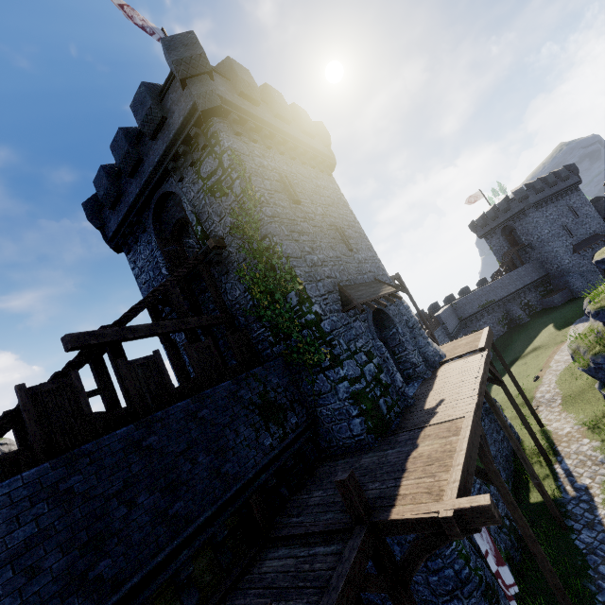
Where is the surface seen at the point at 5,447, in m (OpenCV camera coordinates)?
(-66.16, 32.29, 67.31)

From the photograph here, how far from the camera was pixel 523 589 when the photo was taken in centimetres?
958

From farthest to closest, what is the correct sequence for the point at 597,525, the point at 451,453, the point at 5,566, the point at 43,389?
the point at 597,525 → the point at 451,453 → the point at 43,389 → the point at 5,566

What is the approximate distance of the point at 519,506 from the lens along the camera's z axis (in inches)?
506

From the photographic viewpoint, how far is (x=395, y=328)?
15.7 metres

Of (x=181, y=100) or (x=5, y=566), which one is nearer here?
(x=5, y=566)

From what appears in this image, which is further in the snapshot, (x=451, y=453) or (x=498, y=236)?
(x=498, y=236)

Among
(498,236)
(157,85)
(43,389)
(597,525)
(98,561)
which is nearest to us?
(98,561)

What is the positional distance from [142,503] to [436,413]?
8814mm

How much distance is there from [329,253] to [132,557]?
11.7 meters

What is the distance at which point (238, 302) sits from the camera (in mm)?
12727

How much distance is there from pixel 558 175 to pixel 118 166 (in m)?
56.5

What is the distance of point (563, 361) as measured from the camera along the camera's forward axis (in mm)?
23172

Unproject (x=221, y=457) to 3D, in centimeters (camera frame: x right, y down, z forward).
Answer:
(-207, 397, 776)

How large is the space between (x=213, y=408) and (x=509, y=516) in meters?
12.2

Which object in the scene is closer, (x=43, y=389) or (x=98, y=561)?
(x=98, y=561)

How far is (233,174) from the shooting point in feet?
39.1

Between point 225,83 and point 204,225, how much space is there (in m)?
6.22

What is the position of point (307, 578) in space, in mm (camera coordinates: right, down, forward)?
(97, 5117, 5617)

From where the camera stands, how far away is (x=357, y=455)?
9.79m

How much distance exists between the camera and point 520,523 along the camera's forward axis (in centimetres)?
791

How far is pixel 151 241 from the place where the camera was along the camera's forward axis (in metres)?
15.7

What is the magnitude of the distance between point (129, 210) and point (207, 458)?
13.6 m
